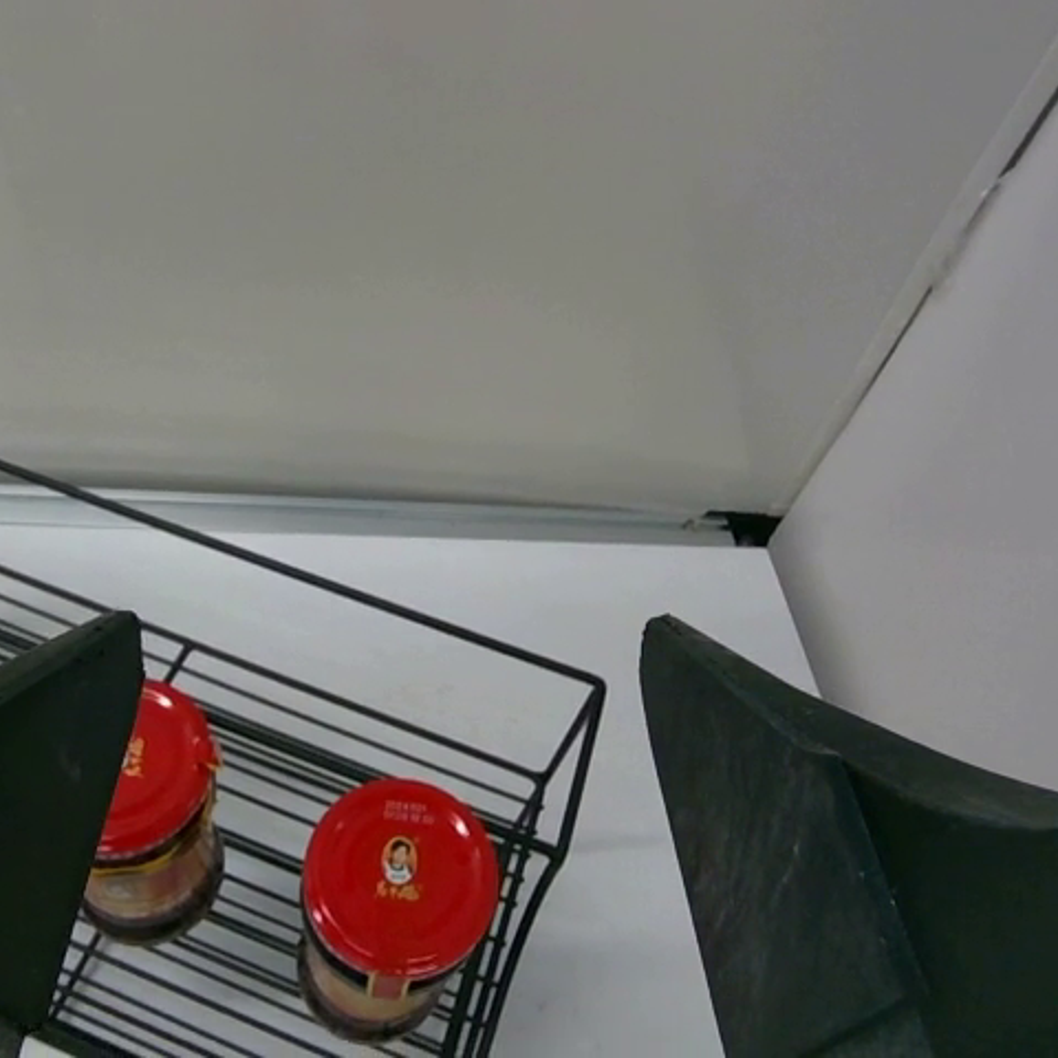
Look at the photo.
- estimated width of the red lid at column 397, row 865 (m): 0.065
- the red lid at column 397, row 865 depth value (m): 0.291
